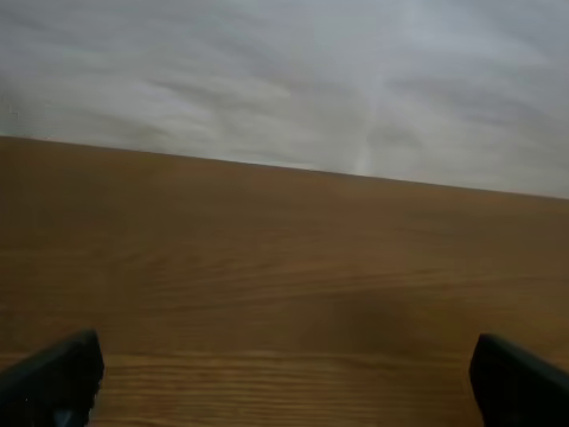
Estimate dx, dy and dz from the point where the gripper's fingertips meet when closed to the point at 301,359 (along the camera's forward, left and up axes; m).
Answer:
(0.219, -0.015, -0.084)

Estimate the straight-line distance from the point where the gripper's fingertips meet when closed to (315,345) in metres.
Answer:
0.248

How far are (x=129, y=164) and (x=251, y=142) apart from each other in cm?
19.4

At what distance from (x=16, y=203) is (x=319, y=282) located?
0.356 m

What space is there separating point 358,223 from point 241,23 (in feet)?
1.072

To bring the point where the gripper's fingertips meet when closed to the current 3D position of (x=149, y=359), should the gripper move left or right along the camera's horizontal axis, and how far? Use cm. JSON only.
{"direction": "left", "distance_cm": 10.2}

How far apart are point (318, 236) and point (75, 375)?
0.410 metres

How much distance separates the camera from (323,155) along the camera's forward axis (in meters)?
0.666

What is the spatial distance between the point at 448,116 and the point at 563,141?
24.9 centimetres

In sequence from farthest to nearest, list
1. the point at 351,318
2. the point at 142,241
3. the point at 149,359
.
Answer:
the point at 142,241 → the point at 351,318 → the point at 149,359

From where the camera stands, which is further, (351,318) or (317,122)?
(317,122)

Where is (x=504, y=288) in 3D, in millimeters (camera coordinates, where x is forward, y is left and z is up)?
(457, -263, -90)

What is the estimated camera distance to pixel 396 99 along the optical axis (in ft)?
2.057

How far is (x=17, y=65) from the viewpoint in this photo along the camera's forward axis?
53.0 cm

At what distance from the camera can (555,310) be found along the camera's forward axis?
1.434 ft

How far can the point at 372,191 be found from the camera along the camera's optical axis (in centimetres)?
63.9

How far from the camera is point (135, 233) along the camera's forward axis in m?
0.425

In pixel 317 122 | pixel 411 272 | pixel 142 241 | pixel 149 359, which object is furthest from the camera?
pixel 317 122

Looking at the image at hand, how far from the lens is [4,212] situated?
415 mm

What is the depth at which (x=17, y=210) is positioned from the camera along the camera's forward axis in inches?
16.60

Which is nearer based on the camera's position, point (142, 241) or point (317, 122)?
point (142, 241)

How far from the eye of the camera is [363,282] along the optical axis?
16.48 inches

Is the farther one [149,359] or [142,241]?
[142,241]

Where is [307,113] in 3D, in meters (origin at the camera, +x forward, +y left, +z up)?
(0.622, -0.037, 0.162)

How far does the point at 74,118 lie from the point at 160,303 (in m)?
0.387

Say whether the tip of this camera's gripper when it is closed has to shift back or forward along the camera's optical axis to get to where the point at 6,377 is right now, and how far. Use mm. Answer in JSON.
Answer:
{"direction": "back", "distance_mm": 26}

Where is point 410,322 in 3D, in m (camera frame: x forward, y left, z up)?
(0.378, -0.124, -0.107)
